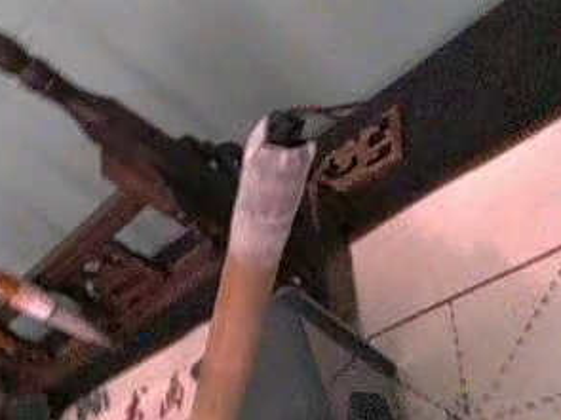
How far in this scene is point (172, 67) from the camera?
0.397 meters

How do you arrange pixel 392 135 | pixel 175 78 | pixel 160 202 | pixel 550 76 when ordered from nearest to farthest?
1. pixel 160 202
2. pixel 550 76
3. pixel 392 135
4. pixel 175 78

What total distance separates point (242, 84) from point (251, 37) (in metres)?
0.032

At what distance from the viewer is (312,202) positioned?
0.350 meters

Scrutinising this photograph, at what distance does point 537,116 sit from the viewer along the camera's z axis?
306mm

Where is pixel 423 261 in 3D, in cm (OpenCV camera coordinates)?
(5.5, 2.0, 30.9)

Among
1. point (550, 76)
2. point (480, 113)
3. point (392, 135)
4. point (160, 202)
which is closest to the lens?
point (160, 202)

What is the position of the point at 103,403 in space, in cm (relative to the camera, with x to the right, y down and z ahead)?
(-10.7, 11.8, 44.7)

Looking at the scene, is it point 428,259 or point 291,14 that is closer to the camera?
point 428,259

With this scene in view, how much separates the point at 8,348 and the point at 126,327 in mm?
81

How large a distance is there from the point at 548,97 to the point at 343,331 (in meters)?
0.124

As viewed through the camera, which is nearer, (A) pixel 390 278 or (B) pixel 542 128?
(B) pixel 542 128

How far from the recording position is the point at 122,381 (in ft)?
1.460

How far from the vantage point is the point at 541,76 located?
0.316 m

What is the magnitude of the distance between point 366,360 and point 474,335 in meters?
0.038

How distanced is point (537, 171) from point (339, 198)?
0.342 feet

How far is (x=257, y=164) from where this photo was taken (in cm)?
16.7

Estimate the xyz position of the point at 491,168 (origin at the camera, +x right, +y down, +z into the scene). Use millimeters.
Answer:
(81, -17, 306)

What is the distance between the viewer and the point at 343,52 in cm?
39.0

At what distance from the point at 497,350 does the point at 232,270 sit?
12.0 cm

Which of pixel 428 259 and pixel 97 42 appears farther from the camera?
pixel 97 42

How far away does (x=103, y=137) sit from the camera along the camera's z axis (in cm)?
27.1

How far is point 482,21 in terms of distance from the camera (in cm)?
36.6
